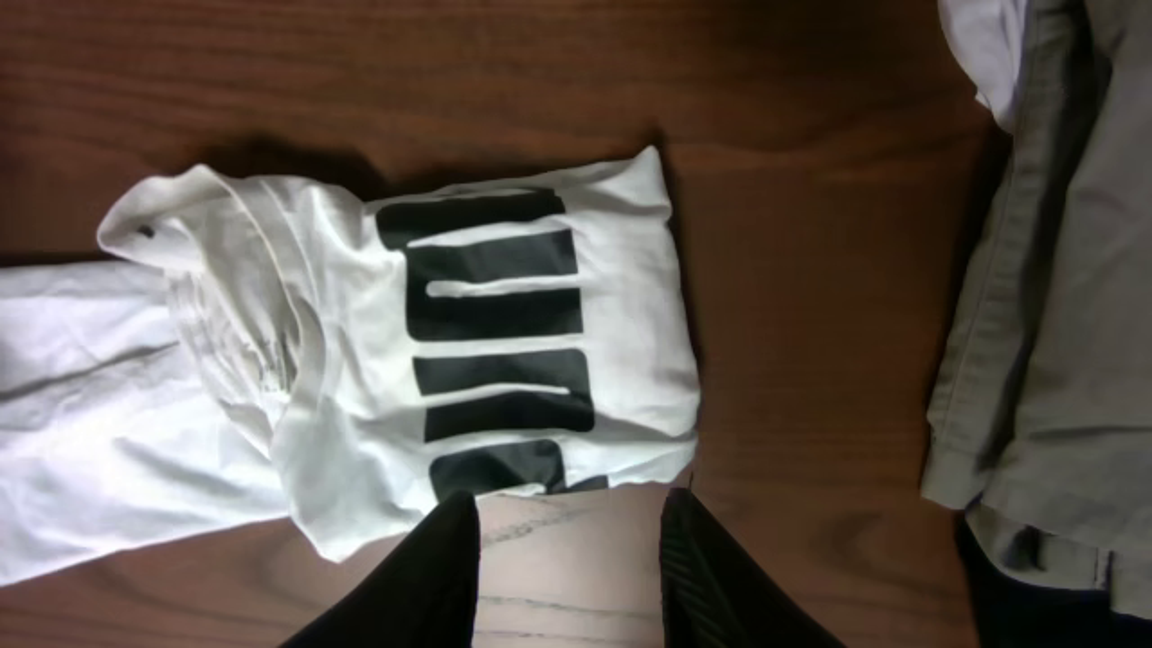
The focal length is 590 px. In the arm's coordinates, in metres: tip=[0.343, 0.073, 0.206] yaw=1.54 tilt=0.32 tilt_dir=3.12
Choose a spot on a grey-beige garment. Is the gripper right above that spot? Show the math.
Grey-beige garment: at (1041, 396)
Going straight down, the gripper lands at: (573, 353)
Gap right in the image ~ 0.214 m
Gap up in the image ~ -0.014 m
Image right, in the arm's axes = (cos(yaw), sin(yaw)) = (cos(1.54), sin(1.54)) = (0.031, 1.000)
Image up, in the arm's axes = (-sin(yaw), cos(yaw)) = (-1.000, 0.031)
Move = gap right * image right + gap up * image up = 0.214 * (0.031, 1.000) + (-0.014) * (-1.000, 0.031) = (0.021, 0.214) m
Goal = tip + move = (0.343, 0.073) + (0.021, 0.214) = (0.364, 0.287) m
Distance to move = sqrt(0.021**2 + 0.214**2) = 0.215 m
Lined up (within 0.02 m)? 0.215 >= 0.02, so no
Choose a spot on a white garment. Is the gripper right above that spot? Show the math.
White garment: at (357, 360)
Going straight down, the gripper lands at: (573, 353)
Gap right in the image ~ -0.105 m
Gap up in the image ~ -0.005 m
Image right, in the arm's axes = (cos(yaw), sin(yaw)) = (cos(1.54), sin(1.54)) = (0.031, 1.000)
Image up, in the arm's axes = (-sin(yaw), cos(yaw)) = (-1.000, 0.031)
Move = gap right * image right + gap up * image up = -0.105 * (0.031, 1.000) + (-0.005) * (-1.000, 0.031) = (0.002, -0.105) m
Goal = tip + move = (0.343, 0.073) + (0.002, -0.105) = (0.345, -0.032) m
Distance to move = sqrt(0.002**2 + (-0.105)**2) = 0.105 m
Lined up (within 0.02 m)? 0.105 >= 0.02, so no
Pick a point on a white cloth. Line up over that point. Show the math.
White cloth: at (134, 470)
Going straight down, the gripper lands at: (573, 353)
Gap right in the image ~ -0.239 m
Gap up in the image ~ -0.071 m
Image right, in the arm's axes = (cos(yaw), sin(yaw)) = (cos(1.54), sin(1.54)) = (0.031, 1.000)
Image up, in the arm's axes = (-sin(yaw), cos(yaw)) = (-1.000, 0.031)
Move = gap right * image right + gap up * image up = -0.239 * (0.031, 1.000) + (-0.071) * (-1.000, 0.031) = (0.064, -0.241) m
Goal = tip + move = (0.343, 0.073) + (0.064, -0.241) = (0.407, -0.168) m
Distance to move = sqrt(0.064**2 + (-0.241)**2) = 0.249 m
Lined up already (within 0.02 m)? 0.249 >= 0.02, so no
